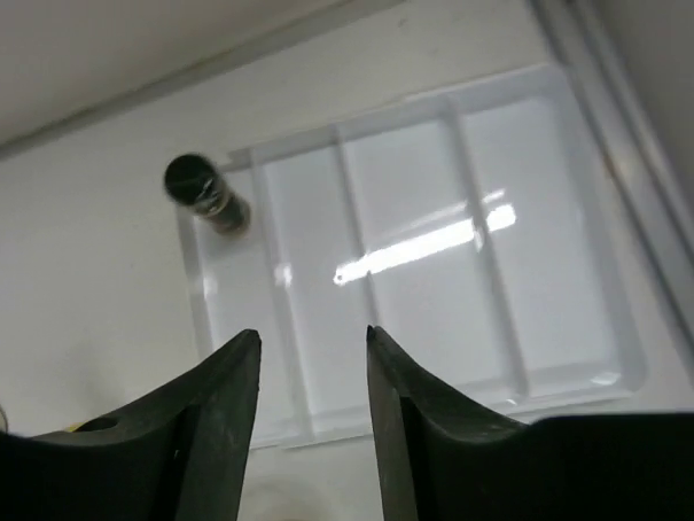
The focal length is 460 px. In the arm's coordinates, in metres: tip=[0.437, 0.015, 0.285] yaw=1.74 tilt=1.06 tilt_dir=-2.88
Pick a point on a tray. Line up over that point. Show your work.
Tray: pixel (419, 264)
Where the gripper would land: (370, 352)
Gap right in the picture ≈ 0.044 m
Gap up in the picture ≈ 0.075 m
Picture right, in the arm's axes = (cos(yaw), sin(yaw)) = (cos(1.74), sin(1.74)) = (-0.168, 0.986)
Picture up, in the arm's axes = (-sin(yaw), cos(yaw)) = (-0.986, -0.168)
Move = gap right × picture right + gap up × picture up = 0.044 × (-0.168, 0.986) + 0.075 × (-0.986, -0.168) = (-0.081, 0.031) m
Target = tip + move = (0.437, 0.015) + (-0.081, 0.031) = (0.356, 0.046) m
Length of the move = √((-0.081)² + 0.031²) = 0.087 m
Lined up already (within 0.02 m)? 0.087 ≥ 0.02, so no
